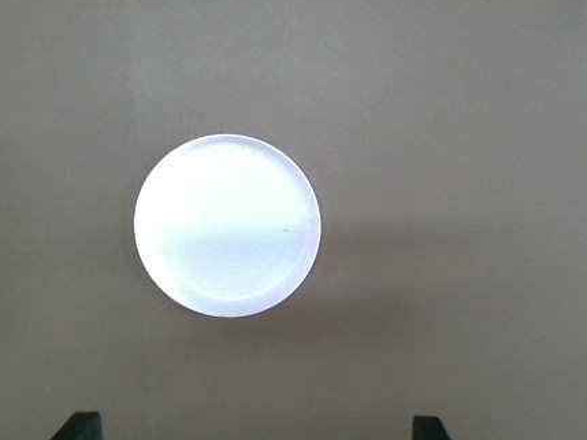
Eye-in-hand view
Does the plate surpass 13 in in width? No
